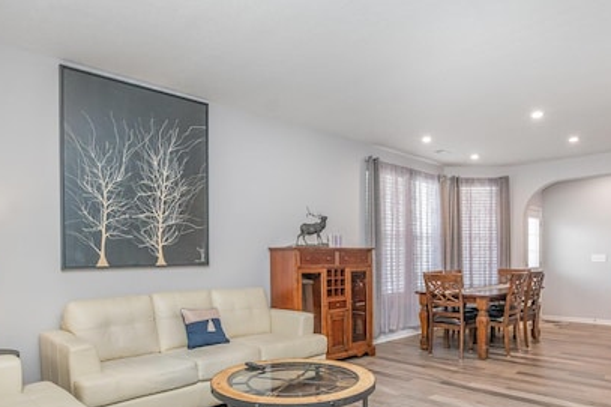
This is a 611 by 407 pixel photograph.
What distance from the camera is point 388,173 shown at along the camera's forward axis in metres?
6.54

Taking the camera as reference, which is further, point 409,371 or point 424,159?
point 424,159

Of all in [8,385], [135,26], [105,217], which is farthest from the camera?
[105,217]

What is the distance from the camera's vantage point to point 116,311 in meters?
3.56

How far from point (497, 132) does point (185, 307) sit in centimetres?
428

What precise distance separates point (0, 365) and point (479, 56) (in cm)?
382

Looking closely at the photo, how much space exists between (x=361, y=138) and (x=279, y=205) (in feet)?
5.32

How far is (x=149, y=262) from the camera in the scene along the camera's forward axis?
404 centimetres

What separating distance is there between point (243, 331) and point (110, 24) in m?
2.71

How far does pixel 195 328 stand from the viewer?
376 centimetres

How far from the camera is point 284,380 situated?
2.70 metres

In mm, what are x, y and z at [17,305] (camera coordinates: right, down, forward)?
(-2095, 753, 3317)

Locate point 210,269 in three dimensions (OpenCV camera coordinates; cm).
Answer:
(-93, 67, 450)

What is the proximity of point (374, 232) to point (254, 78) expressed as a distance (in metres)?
2.89

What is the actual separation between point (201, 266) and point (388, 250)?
2925 millimetres

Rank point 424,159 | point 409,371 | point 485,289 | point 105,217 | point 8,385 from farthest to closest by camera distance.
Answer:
point 424,159, point 485,289, point 409,371, point 105,217, point 8,385

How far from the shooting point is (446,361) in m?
4.98

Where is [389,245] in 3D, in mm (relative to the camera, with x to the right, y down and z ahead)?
(1200, 613, 6415)

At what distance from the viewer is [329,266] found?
491 centimetres

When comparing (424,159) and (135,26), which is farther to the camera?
(424,159)

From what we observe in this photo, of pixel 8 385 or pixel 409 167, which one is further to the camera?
pixel 409 167

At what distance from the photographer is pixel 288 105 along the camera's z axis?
15.6 ft

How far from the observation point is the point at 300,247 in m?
4.74
